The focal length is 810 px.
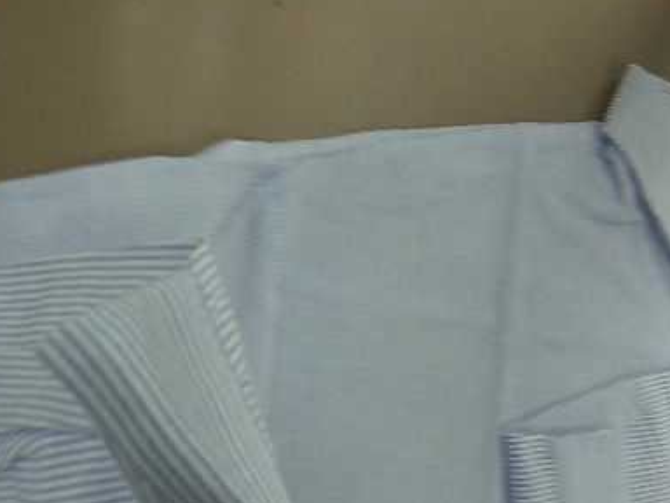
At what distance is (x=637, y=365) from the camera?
39.6cm

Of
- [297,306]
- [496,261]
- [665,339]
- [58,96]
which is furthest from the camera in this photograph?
[665,339]

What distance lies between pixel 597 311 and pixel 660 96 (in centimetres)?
12.2

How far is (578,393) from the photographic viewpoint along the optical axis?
37.6 centimetres

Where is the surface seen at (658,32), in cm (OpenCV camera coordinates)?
(16.9, -11.4, 44.3)

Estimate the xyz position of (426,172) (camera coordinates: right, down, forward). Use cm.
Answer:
(4.0, -3.5, 36.3)

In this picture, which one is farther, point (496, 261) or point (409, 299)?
point (496, 261)

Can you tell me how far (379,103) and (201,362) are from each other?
220 mm

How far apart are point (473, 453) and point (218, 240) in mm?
141

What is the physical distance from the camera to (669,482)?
38.8cm

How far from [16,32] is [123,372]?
19.0 cm

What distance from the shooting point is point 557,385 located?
0.372 metres

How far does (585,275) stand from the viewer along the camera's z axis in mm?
391

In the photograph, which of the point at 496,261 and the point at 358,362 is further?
the point at 496,261

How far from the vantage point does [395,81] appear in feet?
1.197

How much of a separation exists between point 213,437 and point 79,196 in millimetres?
163

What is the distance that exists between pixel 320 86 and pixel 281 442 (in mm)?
149

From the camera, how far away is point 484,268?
36.7 centimetres

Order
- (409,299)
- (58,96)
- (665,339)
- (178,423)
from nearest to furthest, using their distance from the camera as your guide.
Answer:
(178,423)
(58,96)
(409,299)
(665,339)

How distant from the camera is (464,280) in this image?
0.361 m

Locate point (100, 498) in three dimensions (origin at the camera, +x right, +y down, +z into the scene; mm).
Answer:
(-82, 86, 276)

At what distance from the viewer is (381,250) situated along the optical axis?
13.60 inches

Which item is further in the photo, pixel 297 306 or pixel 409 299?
pixel 409 299
